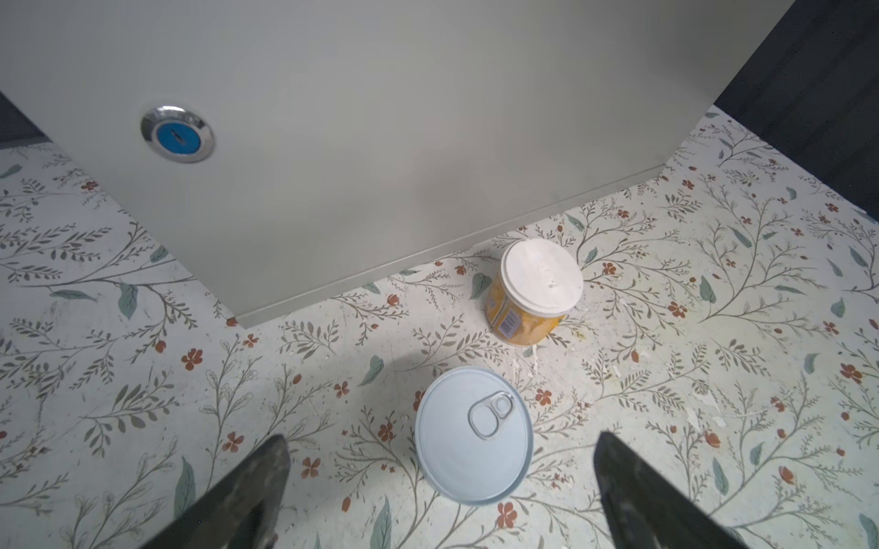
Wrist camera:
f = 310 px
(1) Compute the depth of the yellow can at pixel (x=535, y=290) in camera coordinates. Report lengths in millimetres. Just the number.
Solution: 234
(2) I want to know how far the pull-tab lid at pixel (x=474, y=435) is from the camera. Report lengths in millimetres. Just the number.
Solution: 194
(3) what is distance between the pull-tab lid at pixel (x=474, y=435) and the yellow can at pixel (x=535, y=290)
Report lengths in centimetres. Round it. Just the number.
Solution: 11
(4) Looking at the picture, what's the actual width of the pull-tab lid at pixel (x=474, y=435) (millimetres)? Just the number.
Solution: 74
